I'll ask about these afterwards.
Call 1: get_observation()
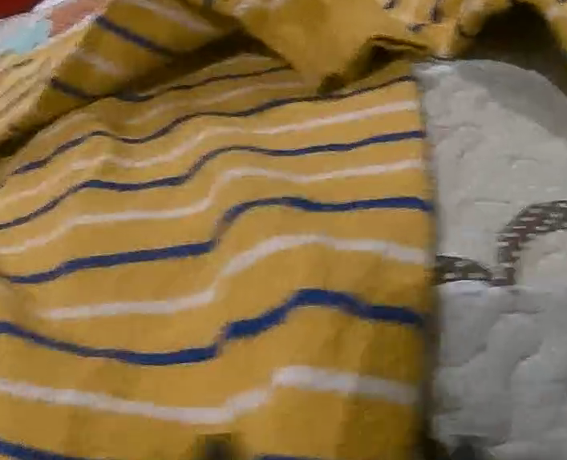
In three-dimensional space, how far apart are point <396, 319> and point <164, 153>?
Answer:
About 14 cm
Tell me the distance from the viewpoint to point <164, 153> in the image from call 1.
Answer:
About 22 cm
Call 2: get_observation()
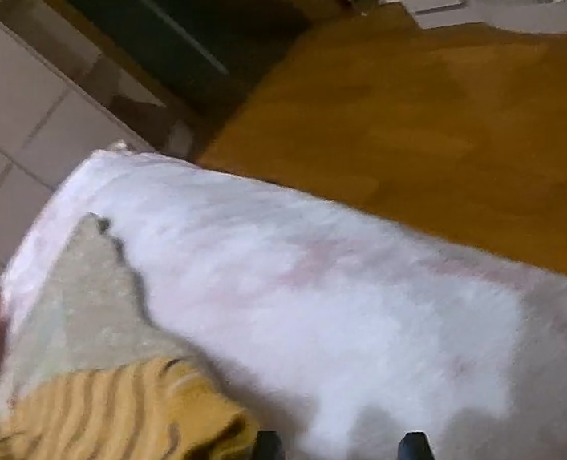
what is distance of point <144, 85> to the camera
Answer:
About 280 cm
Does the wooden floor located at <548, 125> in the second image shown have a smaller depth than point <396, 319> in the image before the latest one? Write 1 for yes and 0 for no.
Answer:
0
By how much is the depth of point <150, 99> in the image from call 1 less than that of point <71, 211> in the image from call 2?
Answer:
78 cm
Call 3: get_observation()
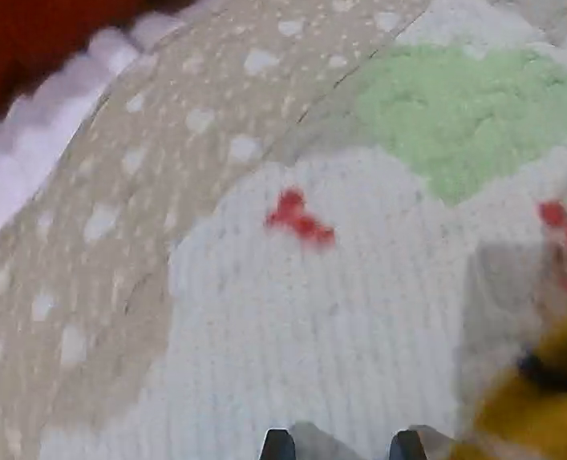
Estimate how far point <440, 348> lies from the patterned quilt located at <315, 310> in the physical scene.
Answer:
About 4 cm
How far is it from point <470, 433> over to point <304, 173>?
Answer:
About 10 cm
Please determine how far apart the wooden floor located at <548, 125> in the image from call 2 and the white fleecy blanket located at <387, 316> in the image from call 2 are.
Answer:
About 95 cm
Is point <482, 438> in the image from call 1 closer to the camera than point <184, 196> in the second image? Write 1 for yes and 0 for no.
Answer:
1
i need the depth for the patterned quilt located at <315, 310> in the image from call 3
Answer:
About 14 cm
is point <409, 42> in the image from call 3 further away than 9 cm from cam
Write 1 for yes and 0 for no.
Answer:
1
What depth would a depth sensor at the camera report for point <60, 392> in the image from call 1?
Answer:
About 14 cm
